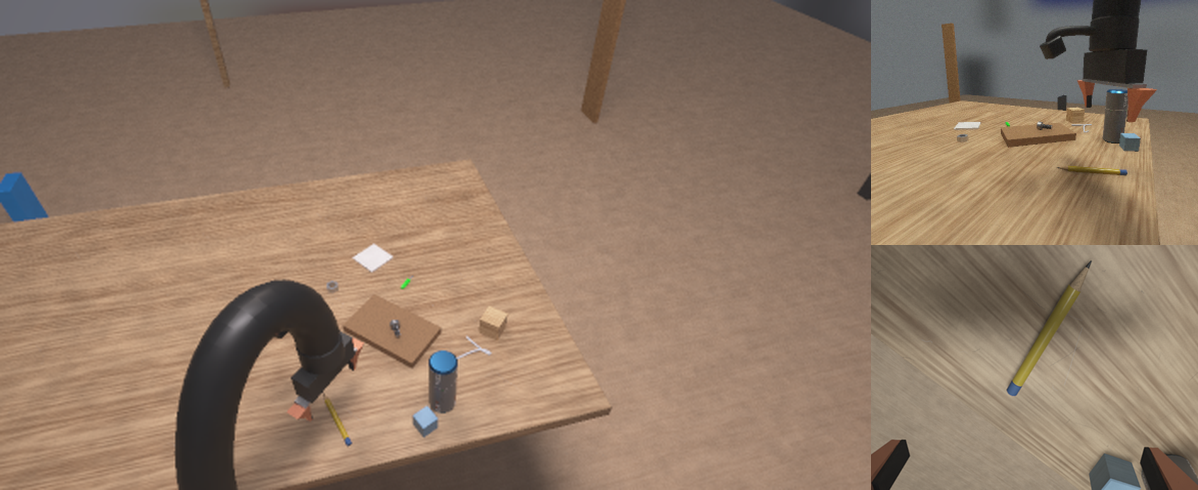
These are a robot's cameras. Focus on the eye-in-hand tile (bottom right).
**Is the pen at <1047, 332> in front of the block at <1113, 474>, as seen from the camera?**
yes

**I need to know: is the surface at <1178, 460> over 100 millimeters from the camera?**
yes

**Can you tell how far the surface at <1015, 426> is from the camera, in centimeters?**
about 26.7 centimeters

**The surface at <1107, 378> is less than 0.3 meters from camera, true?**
yes

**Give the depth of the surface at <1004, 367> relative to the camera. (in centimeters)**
about 23.6 centimeters

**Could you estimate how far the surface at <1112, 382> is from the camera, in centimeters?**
about 23.9 centimeters

